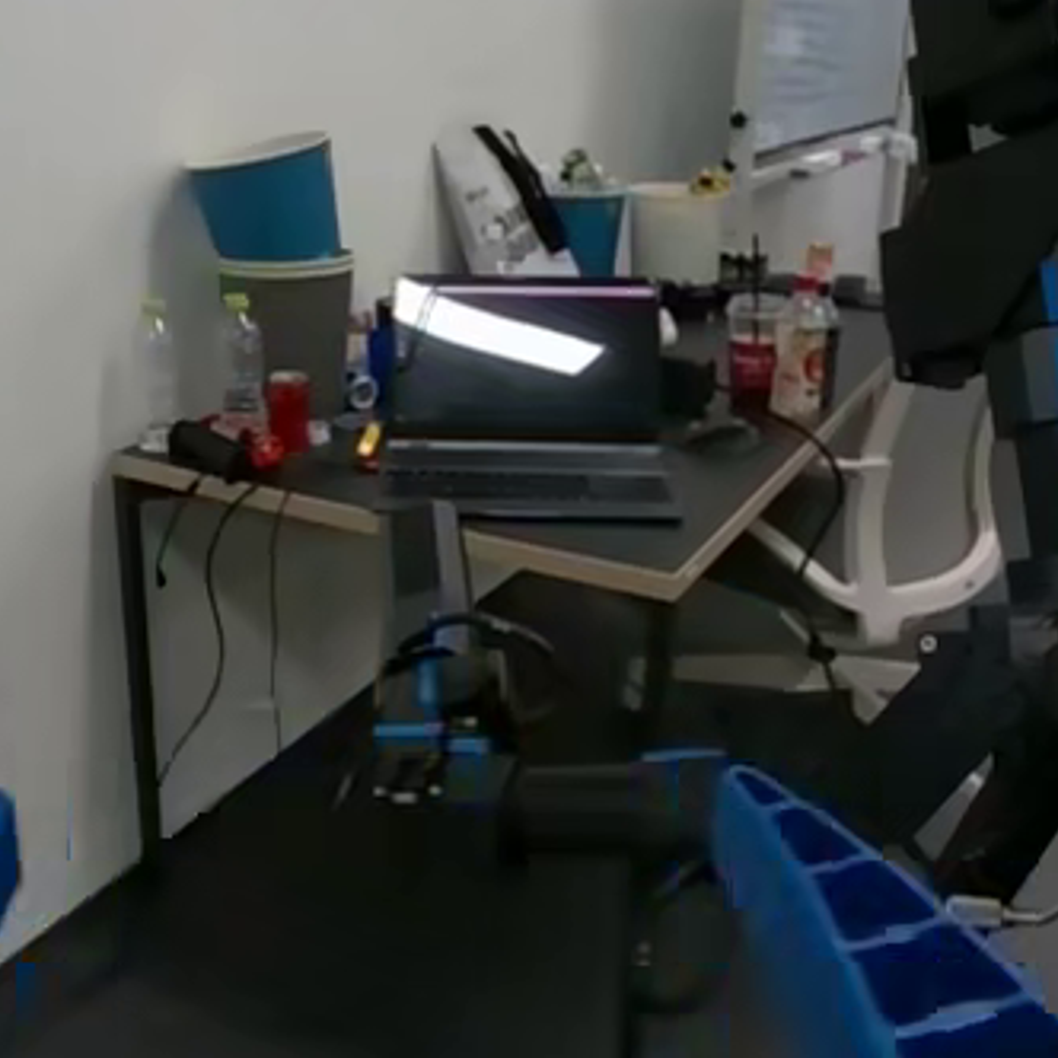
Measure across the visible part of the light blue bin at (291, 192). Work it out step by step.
Real size: about 17.9 cm
Edges: (203, 209), (332, 194)
Size in pixels = sqrt((332 - 203)^2 + (209 - 194)^2) = 130 px
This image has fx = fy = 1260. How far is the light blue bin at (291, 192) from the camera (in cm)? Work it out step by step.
Distance from the camera = focal length * real size / size in pixels = 1260 * 17.9 / 130 = 173.5 cm
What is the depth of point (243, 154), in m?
1.793
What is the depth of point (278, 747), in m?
2.141
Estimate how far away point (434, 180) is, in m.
2.305
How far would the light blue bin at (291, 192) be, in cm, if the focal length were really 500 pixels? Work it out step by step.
Distance from the camera = focal length * real size / size in pixels = 500 * 17.9 / 130 = 68.8 cm
